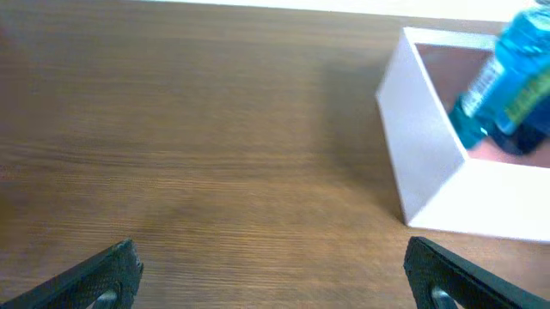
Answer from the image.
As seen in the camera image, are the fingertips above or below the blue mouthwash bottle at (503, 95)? Below
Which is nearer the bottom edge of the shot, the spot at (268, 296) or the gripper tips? The spot at (268, 296)
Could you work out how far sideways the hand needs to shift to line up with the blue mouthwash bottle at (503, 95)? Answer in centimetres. Right by 21 centimetres
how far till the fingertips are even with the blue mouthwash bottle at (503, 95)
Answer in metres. 0.18 metres
